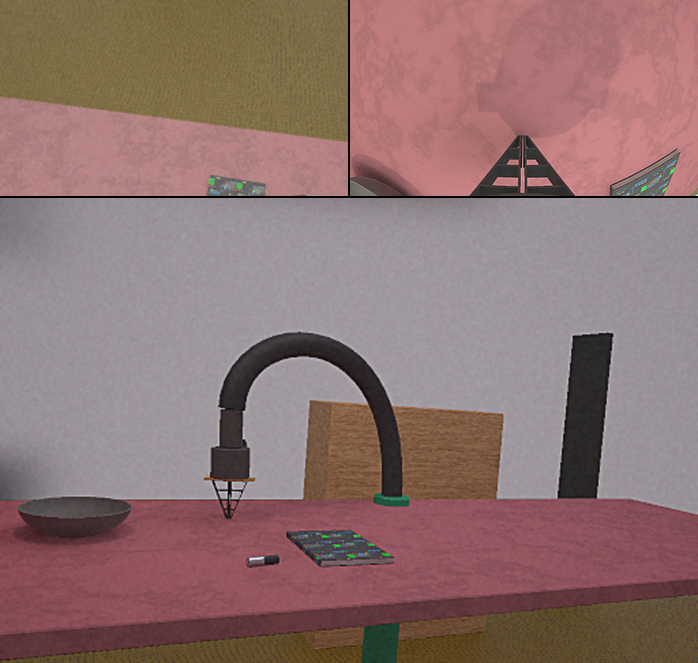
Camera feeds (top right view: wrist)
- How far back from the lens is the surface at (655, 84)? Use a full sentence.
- In this image, the depth of the surface at (655, 84) is roughly 13.5 centimetres.
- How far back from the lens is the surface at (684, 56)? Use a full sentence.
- In this image, the depth of the surface at (684, 56) is roughly 12.4 centimetres.
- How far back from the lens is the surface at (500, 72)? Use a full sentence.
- In this image, the depth of the surface at (500, 72) is roughly 12.7 centimetres.
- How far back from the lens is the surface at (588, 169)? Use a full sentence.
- In this image, the depth of the surface at (588, 169) is roughly 17.3 centimetres.
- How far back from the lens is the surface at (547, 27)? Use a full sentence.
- In this image, the depth of the surface at (547, 27) is roughly 11.5 centimetres.
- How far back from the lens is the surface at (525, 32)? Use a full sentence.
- In this image, the depth of the surface at (525, 32) is roughly 11.6 centimetres.
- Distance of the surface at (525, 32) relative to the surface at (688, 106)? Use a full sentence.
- The Euclidean distance from the surface at (688, 106) to the surface at (525, 32) measures 22.7 centimetres.
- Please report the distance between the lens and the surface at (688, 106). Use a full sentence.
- The picture puts the surface at (688, 106) at a depth of 14.9 centimetres.
